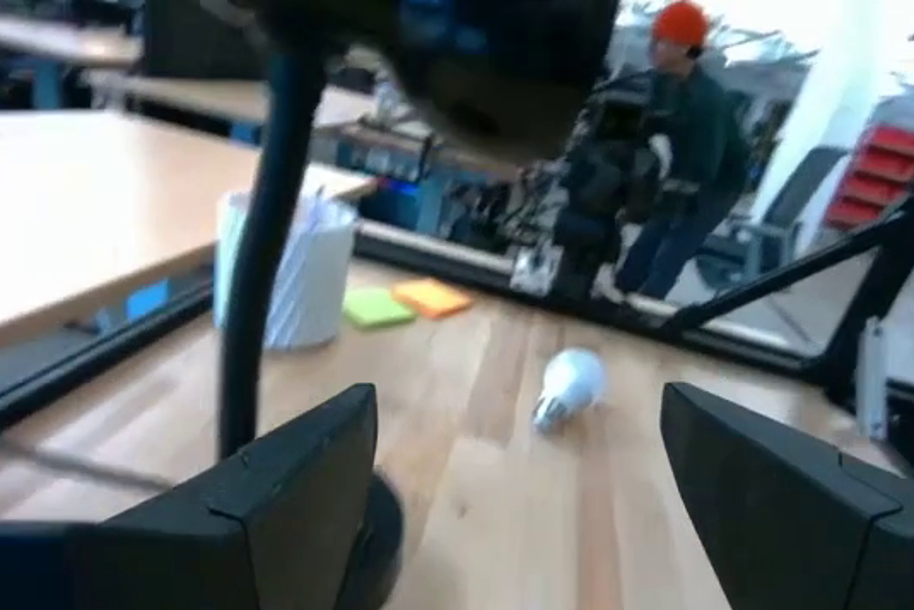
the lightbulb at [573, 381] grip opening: 53 mm
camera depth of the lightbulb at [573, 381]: 503 mm
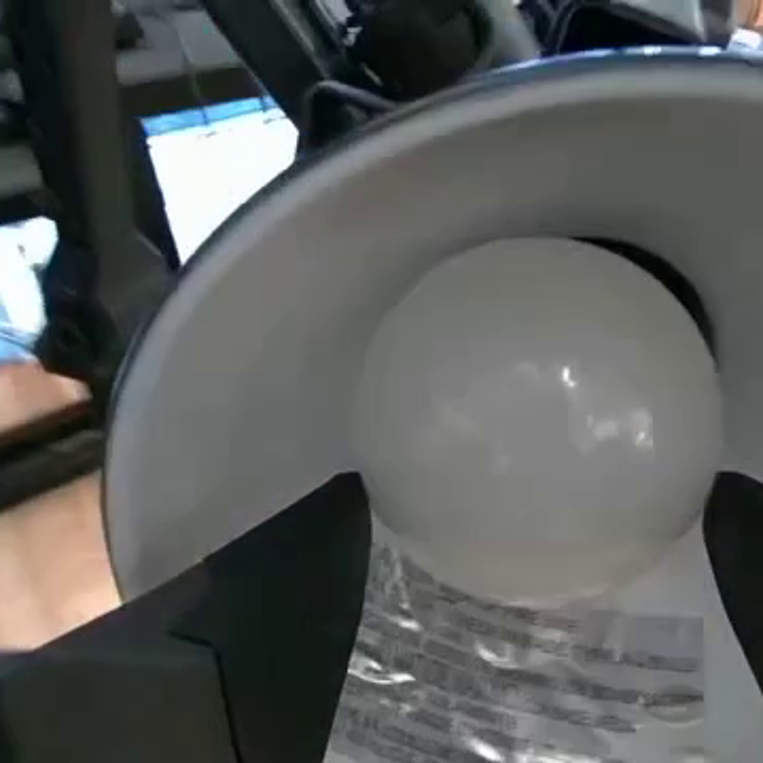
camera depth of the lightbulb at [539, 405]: 95 mm
